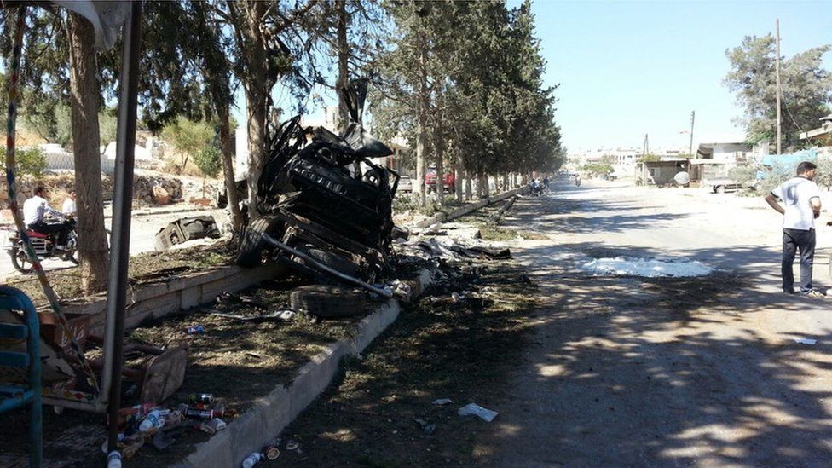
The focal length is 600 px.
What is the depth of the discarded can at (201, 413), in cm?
369.7
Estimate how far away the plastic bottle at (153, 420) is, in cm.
348.2
